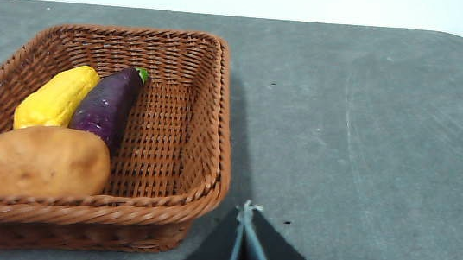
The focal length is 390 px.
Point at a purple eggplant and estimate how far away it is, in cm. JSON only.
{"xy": [108, 104], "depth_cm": 30.8}
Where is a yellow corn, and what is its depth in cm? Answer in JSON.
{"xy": [54, 98], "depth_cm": 30.3}
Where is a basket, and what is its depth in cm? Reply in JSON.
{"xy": [186, 81], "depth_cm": 43.5}
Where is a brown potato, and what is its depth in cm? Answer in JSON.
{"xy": [35, 162], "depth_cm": 21.9}
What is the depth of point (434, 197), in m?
0.329
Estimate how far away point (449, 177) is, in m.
0.355
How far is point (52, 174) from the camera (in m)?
0.221
